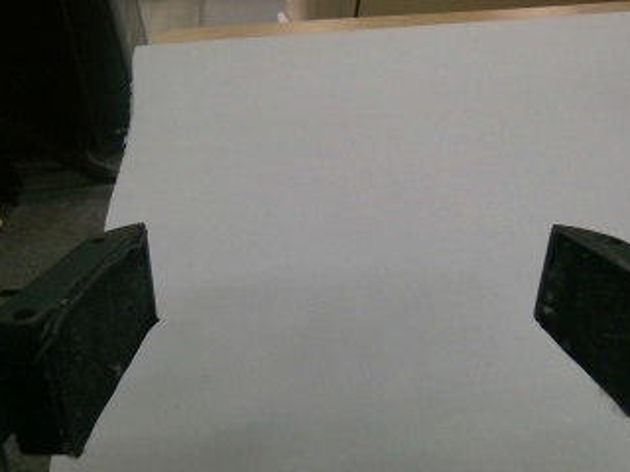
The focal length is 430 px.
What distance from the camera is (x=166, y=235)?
20.6 cm

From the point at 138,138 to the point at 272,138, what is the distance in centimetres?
8.6

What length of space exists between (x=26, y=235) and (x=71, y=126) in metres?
0.387

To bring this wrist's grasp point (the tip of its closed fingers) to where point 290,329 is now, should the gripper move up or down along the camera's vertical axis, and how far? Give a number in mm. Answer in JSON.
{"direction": "down", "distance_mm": 29}

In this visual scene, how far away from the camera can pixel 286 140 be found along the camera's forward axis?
0.872 feet

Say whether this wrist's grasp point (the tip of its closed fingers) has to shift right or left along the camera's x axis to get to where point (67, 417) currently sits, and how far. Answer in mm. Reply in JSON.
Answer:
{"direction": "left", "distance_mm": 46}

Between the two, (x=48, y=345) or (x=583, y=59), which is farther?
(x=583, y=59)

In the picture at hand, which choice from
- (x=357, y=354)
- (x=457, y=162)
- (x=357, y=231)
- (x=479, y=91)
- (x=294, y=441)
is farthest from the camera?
(x=479, y=91)

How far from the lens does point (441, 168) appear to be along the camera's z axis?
0.244 m

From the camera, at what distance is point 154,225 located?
21.1cm

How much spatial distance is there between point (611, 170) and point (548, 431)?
169 millimetres

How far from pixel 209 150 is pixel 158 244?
82 mm

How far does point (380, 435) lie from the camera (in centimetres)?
13.8

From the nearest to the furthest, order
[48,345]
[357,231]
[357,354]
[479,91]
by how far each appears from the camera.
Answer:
[48,345] → [357,354] → [357,231] → [479,91]

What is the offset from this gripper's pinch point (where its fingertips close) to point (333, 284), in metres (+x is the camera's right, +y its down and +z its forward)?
(0.002, 0.013, 0.070)

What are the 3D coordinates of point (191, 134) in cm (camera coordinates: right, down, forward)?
(-8.0, -6.6, 27.3)

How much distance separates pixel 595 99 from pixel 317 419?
296 millimetres

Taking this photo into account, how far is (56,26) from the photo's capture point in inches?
46.88

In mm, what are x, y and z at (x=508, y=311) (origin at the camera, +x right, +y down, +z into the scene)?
(77, 30, 173)

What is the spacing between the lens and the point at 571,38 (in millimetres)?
386

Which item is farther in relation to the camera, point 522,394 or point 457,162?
point 457,162

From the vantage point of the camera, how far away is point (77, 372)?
7.0 centimetres

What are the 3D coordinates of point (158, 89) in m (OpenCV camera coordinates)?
(-0.120, -0.112, 0.321)

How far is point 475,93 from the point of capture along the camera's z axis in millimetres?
310

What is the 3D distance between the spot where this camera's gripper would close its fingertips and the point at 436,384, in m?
0.068

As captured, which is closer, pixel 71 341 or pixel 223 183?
pixel 71 341

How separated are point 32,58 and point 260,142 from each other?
4.416 feet
